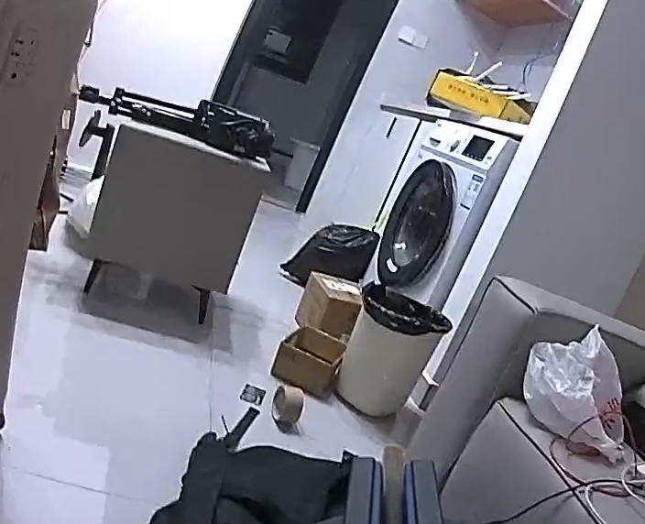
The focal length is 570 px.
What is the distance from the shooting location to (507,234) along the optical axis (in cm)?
148.7

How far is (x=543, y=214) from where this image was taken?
1483 millimetres

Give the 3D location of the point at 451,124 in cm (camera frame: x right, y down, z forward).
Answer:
(44.9, -50.2, 195.0)

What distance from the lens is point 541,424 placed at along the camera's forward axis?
856mm

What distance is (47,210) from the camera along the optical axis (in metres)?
1.692

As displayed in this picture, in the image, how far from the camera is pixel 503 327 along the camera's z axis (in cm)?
97.9

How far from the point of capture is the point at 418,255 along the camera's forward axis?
1853 millimetres

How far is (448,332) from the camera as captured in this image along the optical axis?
4.924 ft

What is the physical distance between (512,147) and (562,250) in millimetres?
334

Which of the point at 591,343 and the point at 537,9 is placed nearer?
the point at 591,343

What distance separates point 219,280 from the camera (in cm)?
157.0

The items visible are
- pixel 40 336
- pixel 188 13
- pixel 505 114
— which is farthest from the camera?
pixel 188 13

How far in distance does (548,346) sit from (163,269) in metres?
1.052

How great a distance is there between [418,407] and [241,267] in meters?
0.957

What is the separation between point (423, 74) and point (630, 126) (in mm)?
1900

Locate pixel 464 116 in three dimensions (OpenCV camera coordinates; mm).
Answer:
(533, -574, 2096)

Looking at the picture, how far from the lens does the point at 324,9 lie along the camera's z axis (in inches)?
120.48

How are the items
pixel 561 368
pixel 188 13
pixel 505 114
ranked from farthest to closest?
pixel 188 13
pixel 505 114
pixel 561 368

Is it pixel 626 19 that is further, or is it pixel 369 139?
pixel 369 139

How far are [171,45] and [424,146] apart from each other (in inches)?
49.48

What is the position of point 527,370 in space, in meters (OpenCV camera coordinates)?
(0.345, 0.180, 0.897)

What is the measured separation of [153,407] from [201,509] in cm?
39.3

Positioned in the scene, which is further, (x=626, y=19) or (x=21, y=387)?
(x=626, y=19)
